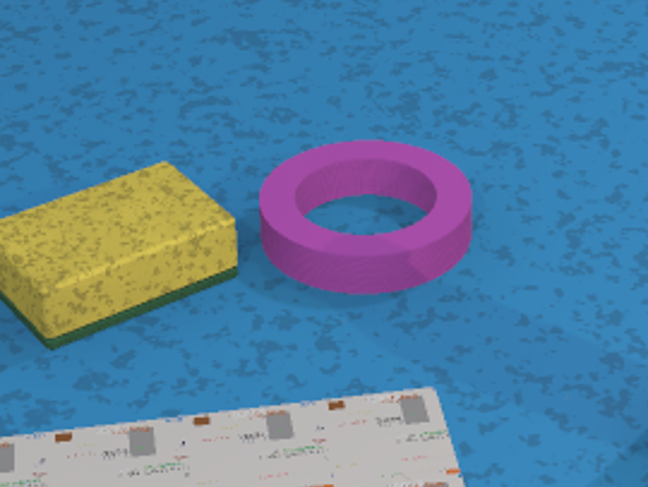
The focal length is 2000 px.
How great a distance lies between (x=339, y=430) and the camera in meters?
0.95

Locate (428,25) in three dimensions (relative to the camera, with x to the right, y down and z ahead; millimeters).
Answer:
(67, -140, 1281)

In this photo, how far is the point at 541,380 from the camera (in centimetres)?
97.5

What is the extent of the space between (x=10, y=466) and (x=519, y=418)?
236mm

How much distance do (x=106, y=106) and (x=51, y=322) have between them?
0.24 metres

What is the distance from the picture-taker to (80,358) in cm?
100.1

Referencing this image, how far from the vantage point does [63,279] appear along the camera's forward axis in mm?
992

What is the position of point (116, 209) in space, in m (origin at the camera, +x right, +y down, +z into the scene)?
(-0.107, -0.018, 1.043)

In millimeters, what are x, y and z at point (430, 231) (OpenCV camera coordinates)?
(55, -6, 1041)

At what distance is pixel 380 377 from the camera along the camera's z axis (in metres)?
0.98

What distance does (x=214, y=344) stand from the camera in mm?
1007

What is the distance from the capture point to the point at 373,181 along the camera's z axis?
111.1 cm

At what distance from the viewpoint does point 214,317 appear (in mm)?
1025

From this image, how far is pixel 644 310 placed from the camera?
1.02 m
